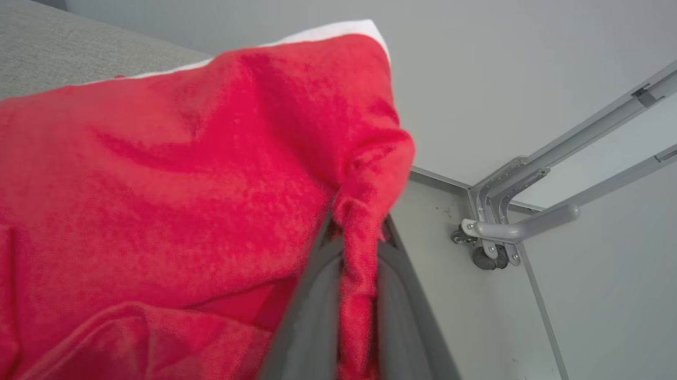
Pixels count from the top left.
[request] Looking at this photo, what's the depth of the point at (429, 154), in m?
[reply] Measured from the camera, the point at (429, 154) is 0.760 m away.
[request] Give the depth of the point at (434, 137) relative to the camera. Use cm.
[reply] The camera is separated from the point at (434, 137) by 70.7 cm.
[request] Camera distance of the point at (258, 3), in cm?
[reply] In this image, the depth of the point at (258, 3) is roughly 46.8 cm.
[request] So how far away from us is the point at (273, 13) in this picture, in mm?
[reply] The camera is separated from the point at (273, 13) by 481 mm.
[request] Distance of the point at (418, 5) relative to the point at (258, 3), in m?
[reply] The 3D distance between the point at (258, 3) and the point at (418, 5) comes to 0.248 m.
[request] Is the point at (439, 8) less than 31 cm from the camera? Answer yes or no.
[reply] no
